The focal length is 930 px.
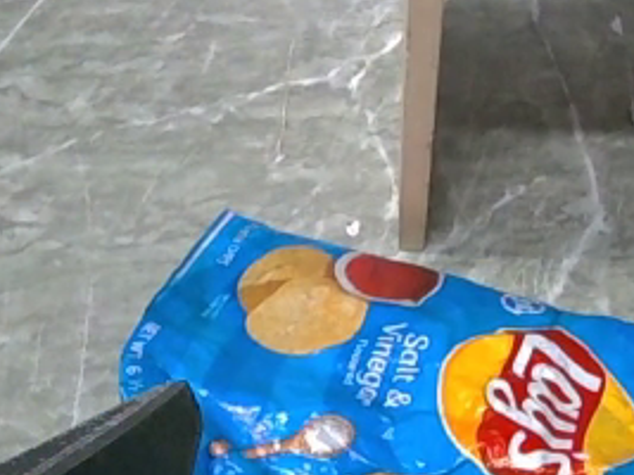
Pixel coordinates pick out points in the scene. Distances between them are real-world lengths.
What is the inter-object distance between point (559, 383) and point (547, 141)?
203mm

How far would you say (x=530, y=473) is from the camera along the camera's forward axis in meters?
0.374

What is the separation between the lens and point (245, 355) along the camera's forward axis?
0.446 meters

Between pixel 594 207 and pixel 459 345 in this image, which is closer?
pixel 459 345

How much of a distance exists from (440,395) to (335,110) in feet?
0.789

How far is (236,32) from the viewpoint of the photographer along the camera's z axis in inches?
25.25

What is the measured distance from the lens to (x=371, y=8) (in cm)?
65.2

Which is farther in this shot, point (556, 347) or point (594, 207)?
point (594, 207)

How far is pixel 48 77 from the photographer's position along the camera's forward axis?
62.3 cm

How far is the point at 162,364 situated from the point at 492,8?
0.361 meters

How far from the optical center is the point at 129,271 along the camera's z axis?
53.4 centimetres

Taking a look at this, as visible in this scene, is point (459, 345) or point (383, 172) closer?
point (459, 345)

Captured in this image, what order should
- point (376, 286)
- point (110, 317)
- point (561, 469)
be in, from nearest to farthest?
point (561, 469)
point (376, 286)
point (110, 317)

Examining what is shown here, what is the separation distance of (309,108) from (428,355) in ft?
0.730

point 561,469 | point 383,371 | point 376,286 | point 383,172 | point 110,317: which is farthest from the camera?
point 383,172

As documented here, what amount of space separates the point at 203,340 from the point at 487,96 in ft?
0.860

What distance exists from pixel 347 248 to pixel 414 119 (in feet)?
0.315

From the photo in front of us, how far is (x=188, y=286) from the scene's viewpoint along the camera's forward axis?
483 millimetres

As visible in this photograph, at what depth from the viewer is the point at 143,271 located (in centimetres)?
53.3

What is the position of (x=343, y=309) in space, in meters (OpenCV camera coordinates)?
(0.014, 0.036, 0.462)

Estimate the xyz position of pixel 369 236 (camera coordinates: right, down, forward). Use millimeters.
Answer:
(31, 0, 540)

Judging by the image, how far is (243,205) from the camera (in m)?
0.557

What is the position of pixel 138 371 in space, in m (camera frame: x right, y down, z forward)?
(-0.078, 0.061, 0.433)
